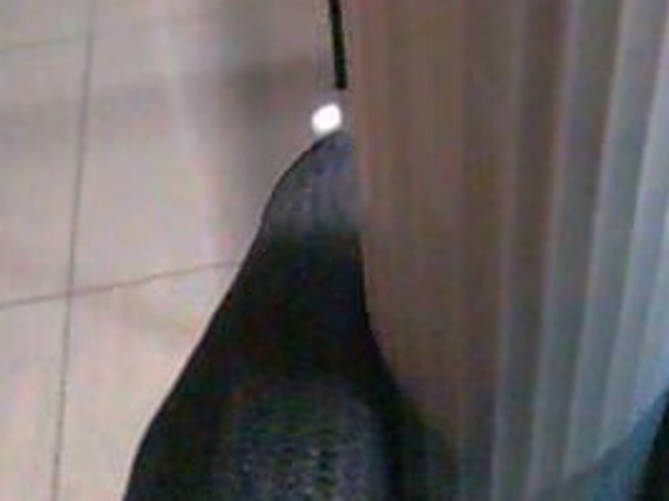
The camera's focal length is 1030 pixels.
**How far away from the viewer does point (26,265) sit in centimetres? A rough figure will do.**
about 115 centimeters

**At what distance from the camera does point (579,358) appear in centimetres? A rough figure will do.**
about 6 centimeters

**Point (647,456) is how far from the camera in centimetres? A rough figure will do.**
about 7 centimeters

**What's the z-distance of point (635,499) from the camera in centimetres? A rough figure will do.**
about 7 centimeters

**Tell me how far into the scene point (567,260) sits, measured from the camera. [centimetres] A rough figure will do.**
about 6 centimeters

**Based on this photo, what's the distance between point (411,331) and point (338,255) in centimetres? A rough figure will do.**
about 1 centimeter

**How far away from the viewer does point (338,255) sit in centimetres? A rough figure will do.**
about 7 centimeters

